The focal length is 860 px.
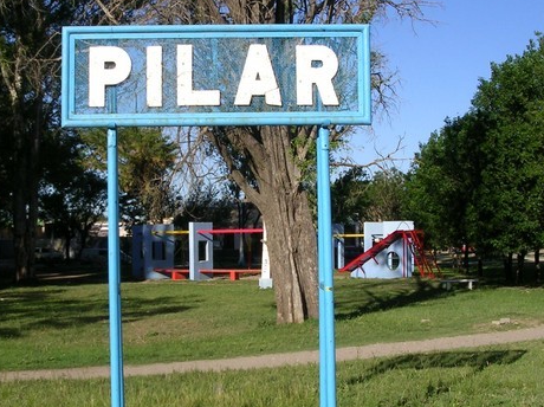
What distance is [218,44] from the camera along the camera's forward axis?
7.17 metres

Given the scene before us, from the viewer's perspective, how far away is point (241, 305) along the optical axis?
25786 millimetres

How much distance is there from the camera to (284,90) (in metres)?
7.21

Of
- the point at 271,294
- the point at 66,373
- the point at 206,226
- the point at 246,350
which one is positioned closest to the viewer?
the point at 66,373

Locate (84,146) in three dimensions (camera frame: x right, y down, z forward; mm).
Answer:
(-11440, -3501, 51802)

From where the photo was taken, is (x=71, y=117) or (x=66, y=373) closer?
(x=71, y=117)

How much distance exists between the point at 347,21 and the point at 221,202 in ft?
134

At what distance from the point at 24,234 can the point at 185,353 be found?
29.0 metres

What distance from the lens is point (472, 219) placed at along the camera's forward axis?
31.7 meters

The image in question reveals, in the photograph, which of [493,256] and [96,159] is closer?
[493,256]

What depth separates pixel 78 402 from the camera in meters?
8.20

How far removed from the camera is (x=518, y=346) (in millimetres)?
13983

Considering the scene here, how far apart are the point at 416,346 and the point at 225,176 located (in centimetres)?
563

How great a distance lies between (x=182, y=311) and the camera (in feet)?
80.4

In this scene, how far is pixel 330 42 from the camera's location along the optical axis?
23.9 ft

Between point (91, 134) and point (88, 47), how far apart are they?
3883 cm

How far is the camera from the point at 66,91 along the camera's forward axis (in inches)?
274

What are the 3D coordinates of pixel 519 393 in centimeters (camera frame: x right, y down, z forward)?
(237, 182, 831)

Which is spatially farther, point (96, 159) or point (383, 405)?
point (96, 159)

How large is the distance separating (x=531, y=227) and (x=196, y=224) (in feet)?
60.8

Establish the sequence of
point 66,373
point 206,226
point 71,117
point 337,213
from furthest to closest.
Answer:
point 337,213, point 206,226, point 66,373, point 71,117

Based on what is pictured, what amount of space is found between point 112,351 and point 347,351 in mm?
7905

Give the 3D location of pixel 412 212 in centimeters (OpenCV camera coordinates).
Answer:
(676, 43, 4170)
